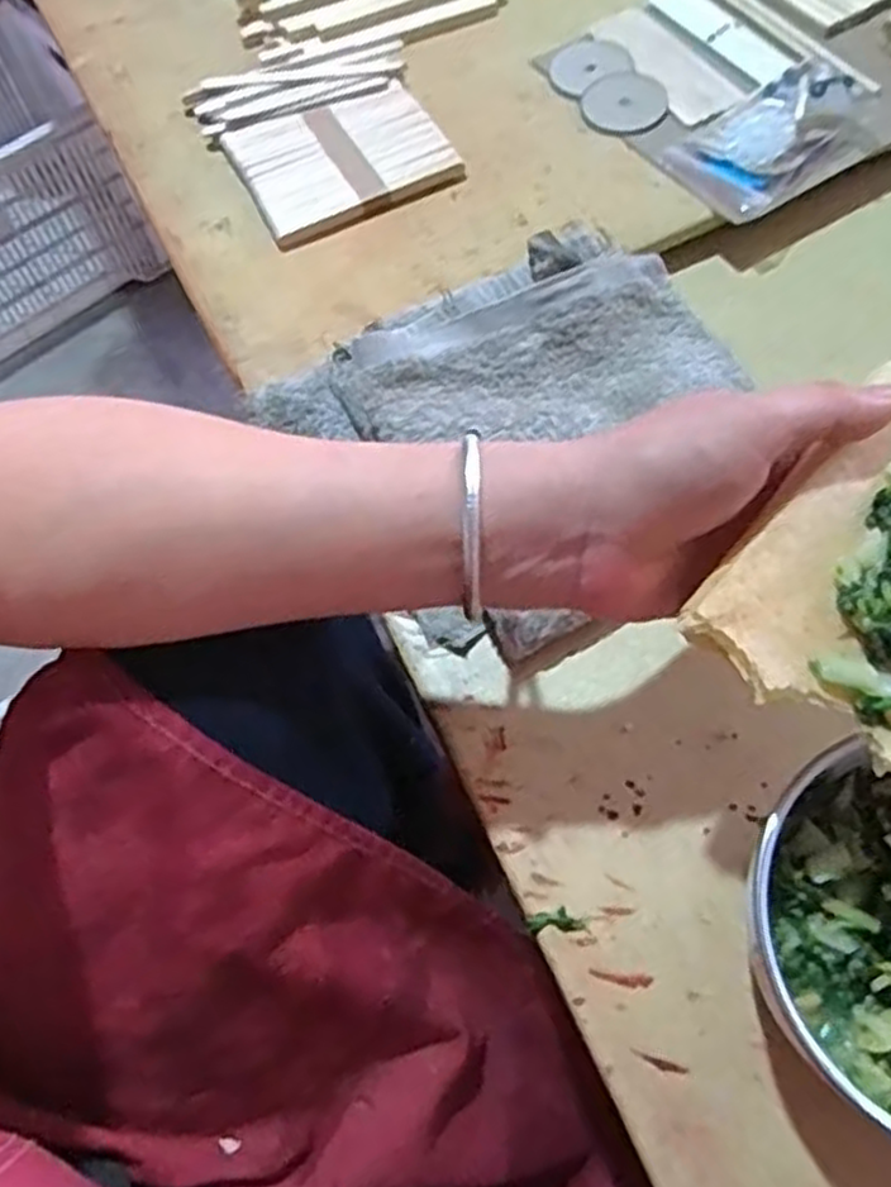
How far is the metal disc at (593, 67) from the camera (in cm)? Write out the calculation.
Edges: (553, 88), (624, 47)
True size ~ 5.4 cm
Size in pixels = sqrt((624 - 553)**2 + (88 - 47)**2) = 82 px
Focal length ~ 890 px
Depth = focal length * true size / size in pixels = 890 * 5.4 / 82 = 58.6 cm
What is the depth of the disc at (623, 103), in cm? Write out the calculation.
Edges: (578, 103), (668, 103)
True size ~ 5.7 cm
Size in pixels = 668 - 578 = 90 px
Depth = focal length * true size / size in pixels = 890 * 5.7 / 90 = 56.4 cm
